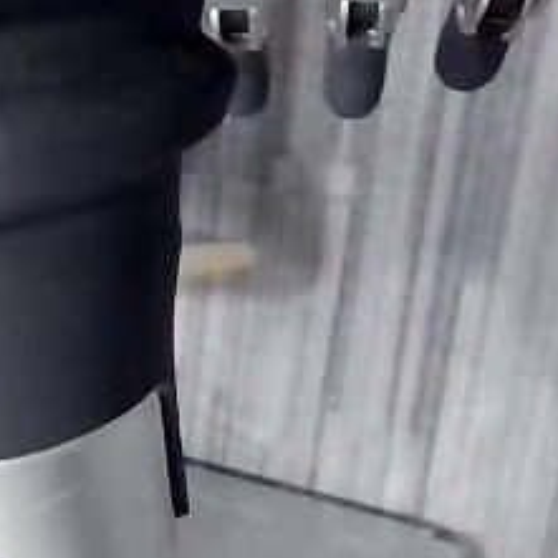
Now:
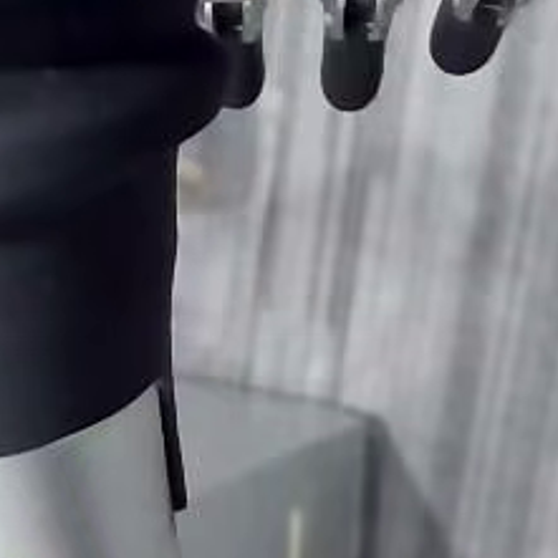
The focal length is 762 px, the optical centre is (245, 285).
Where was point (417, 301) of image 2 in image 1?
[522, 420]
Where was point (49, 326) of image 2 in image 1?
on the gripper
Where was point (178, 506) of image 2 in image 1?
on the gripper
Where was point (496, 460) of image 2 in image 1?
out of view
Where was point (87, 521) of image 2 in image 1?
on the gripper
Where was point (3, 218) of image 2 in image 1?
on the gripper
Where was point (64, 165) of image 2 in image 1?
on the gripper
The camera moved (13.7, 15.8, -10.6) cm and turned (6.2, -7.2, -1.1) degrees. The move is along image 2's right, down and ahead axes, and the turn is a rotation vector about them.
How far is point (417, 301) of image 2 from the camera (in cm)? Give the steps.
Same point in image 1: (522, 420)
Lens distortion: small
Corrected for the turn = (522, 420) rotated by (-6.2, 7.2, 1.1) degrees = (642, 524)
Disparity in x = 642 - 417 = 225 px
Pixels from centre = 642 - 245 = 397 px
Depth = (focal length · move right - pixels from centre · move ahead) / disparity = (762 · 13.7 - 397 · (-10.6)) / 225 = (10439.4 - (-4208.2)) / 225 = 14647.6 / 225 = 65.1 cm
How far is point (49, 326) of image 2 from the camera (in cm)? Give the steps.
Same point in image 1: it moves with the camera, so can't triangulate
Depth by eye ≈ 7.0 cm
